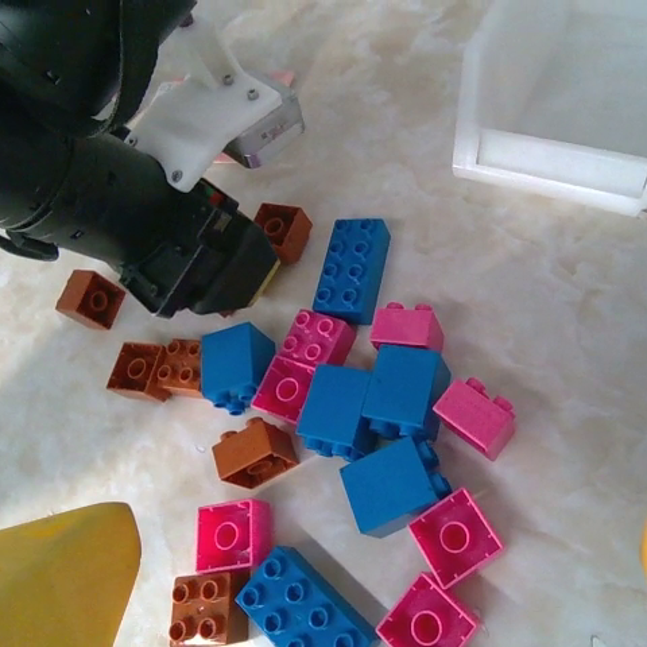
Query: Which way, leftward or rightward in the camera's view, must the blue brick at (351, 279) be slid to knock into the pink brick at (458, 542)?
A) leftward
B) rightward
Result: B) rightward
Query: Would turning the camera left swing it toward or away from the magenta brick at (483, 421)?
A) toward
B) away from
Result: B) away from
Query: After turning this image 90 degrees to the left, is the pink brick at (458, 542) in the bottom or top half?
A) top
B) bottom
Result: A) top
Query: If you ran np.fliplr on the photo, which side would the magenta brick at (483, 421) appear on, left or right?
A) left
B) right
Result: A) left
